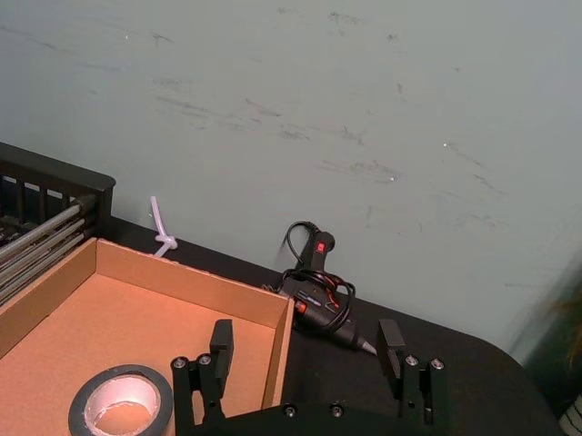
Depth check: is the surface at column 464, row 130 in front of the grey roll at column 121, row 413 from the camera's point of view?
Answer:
no
